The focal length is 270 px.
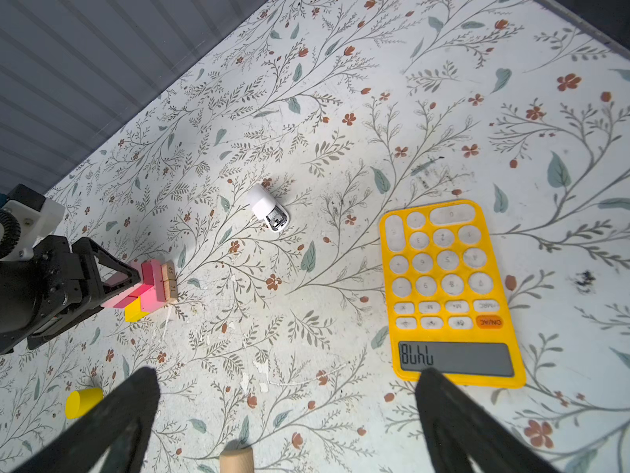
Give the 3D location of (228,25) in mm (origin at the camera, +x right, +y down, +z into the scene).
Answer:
(-172, -388, 498)

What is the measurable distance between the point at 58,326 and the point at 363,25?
1.595 ft

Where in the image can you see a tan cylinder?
[236,460]

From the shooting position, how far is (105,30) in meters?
0.424

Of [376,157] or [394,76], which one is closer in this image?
[376,157]

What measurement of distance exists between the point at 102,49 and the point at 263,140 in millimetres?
376

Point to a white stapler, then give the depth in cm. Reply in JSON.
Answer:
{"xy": [269, 209], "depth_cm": 28.6}

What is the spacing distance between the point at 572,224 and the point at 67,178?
848 mm

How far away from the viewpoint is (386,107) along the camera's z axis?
31.9 centimetres

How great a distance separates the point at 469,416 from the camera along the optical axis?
74 millimetres

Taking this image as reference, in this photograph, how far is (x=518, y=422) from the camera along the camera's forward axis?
0.208 metres

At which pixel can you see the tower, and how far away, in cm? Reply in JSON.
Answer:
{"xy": [152, 287], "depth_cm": 32.6}

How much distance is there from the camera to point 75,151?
1.866 ft

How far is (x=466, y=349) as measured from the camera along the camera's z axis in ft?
0.708

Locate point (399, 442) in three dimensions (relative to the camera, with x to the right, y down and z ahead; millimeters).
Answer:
(67, 156, 226)

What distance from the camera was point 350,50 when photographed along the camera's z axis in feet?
1.190

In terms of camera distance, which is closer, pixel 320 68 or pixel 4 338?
pixel 4 338

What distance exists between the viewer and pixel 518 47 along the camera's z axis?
0.935 feet

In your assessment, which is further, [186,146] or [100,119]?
[100,119]

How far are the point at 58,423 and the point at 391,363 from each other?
1.581ft

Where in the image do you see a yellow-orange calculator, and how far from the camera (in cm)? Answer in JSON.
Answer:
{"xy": [451, 287], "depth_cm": 23.1}
